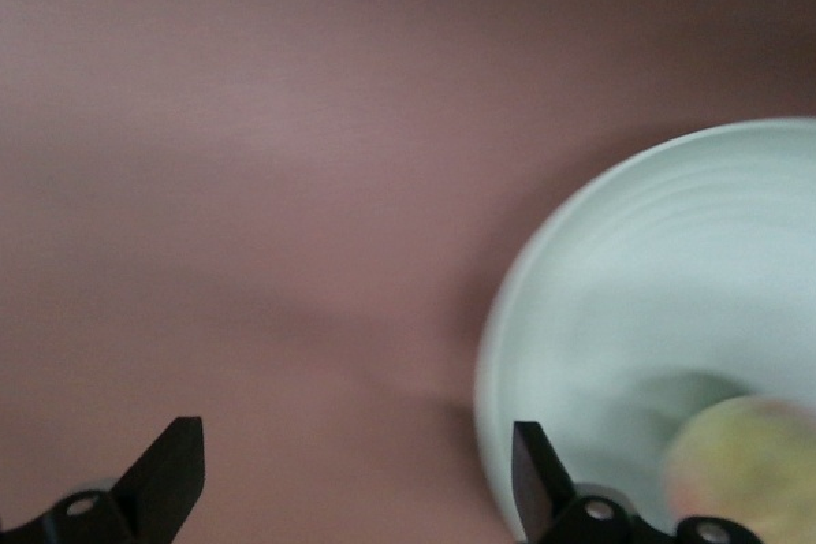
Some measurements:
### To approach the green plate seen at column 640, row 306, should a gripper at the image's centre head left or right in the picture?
right

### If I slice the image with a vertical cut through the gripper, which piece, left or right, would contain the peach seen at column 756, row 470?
right

